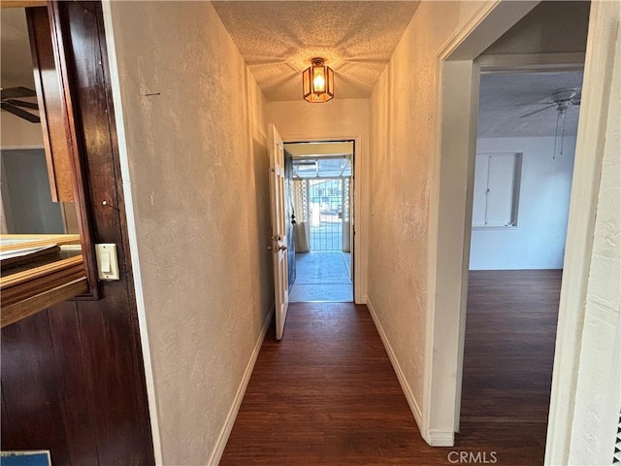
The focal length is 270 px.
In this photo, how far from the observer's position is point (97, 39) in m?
0.78

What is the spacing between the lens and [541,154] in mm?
4609

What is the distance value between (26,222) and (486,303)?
4205 mm

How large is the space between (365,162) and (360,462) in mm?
2688

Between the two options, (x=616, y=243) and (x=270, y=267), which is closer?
(x=616, y=243)

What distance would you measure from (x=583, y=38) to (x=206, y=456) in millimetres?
2665

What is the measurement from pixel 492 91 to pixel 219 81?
2575 millimetres

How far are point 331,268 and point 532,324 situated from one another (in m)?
3.05

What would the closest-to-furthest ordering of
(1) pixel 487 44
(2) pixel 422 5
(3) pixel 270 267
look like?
(1) pixel 487 44 < (2) pixel 422 5 < (3) pixel 270 267

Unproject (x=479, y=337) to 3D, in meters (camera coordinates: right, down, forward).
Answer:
(1.64, 1.01, 2.64)

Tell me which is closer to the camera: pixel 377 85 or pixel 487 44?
pixel 487 44

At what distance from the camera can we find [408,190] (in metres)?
1.78

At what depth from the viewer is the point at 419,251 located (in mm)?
1578

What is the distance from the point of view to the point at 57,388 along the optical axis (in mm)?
944

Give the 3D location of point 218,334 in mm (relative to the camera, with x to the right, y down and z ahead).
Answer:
(-502, 555, 1495)

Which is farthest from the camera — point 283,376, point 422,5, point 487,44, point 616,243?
point 283,376

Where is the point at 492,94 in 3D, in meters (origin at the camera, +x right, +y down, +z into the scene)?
(1.83, -1.39, 2.74)

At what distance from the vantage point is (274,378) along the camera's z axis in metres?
2.09

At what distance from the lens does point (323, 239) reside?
7.18 meters

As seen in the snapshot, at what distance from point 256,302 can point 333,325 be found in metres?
0.91

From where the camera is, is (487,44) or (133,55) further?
(487,44)

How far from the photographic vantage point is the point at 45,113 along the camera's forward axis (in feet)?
2.67

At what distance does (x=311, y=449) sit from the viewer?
1.51 metres
